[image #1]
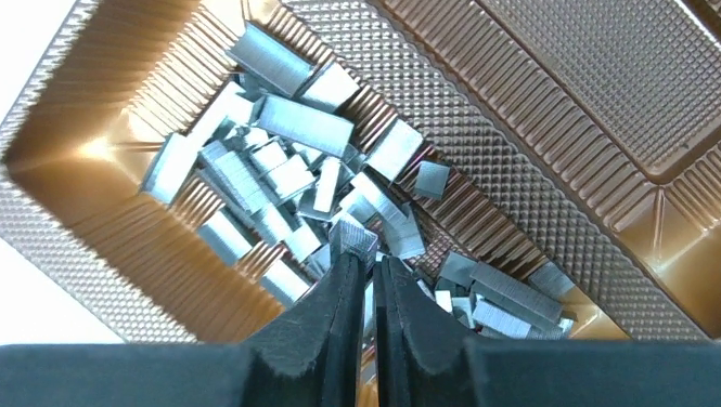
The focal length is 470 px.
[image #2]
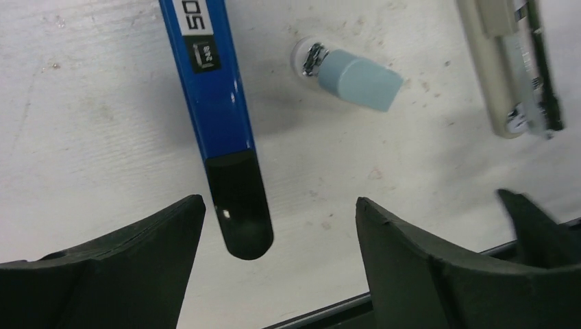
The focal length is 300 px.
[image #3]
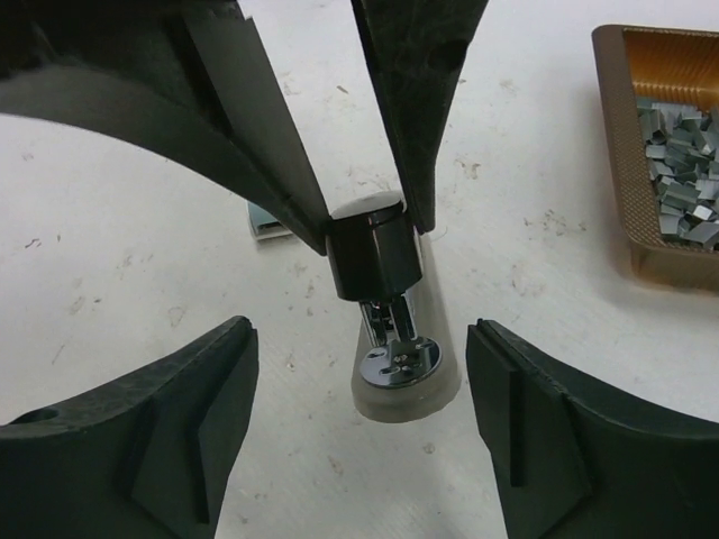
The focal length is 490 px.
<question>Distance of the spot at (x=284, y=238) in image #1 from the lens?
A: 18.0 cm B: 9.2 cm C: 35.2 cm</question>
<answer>A</answer>
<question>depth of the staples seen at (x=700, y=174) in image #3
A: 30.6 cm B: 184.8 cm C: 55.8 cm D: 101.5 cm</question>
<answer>A</answer>
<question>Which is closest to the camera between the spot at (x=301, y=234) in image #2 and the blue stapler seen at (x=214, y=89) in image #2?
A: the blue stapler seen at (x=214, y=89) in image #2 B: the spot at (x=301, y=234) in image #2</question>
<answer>A</answer>
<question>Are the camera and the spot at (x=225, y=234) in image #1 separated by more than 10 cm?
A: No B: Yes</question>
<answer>B</answer>
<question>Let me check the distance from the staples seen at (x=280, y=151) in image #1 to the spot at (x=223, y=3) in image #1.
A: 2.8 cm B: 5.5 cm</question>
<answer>B</answer>
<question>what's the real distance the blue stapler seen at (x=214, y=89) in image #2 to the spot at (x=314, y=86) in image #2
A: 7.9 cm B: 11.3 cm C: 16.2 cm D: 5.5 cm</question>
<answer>A</answer>
